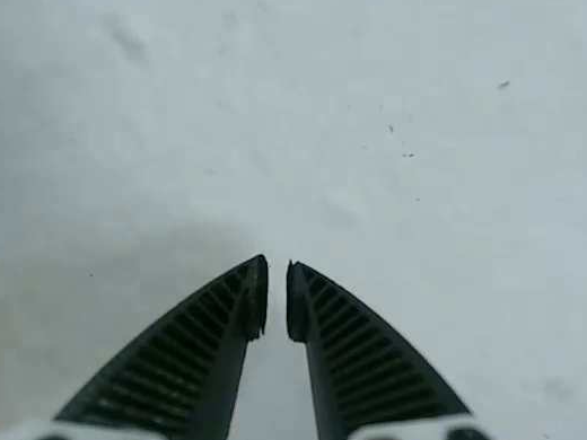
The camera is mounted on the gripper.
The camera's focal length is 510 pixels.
(1) What's the distance to pixel 413,226 from the camera position? Tell me briefly.
Solution: In camera coordinates, pixel 413,226 has a depth of 15.4 centimetres.
(2) Looking at this photo, would you say pixel 200,204 is nearer to the camera than pixel 122,418?
Solution: no
(3) What's the distance from my viewpoint to pixel 175,144? Tell me briefly.
Solution: The z-distance from the camera to pixel 175,144 is 15.0 centimetres.
(4) For this image, is pixel 466,68 less than 30 centimetres away from the camera?
Solution: yes
(5) Please tell me the depth of pixel 230,169 as seen from the camera. Tell me briefly.
Solution: The z-distance from the camera to pixel 230,169 is 15.2 centimetres.
(6) distance camera pixel 406,28
Tell me briefly.
Solution: Looking through the camera, pixel 406,28 is about 14.3 centimetres away.
(7) Judging from the image, how far is pixel 175,144 from pixel 406,28? Tell me briefly.
Solution: The straight-line distance between pixel 175,144 and pixel 406,28 is 7.4 centimetres.
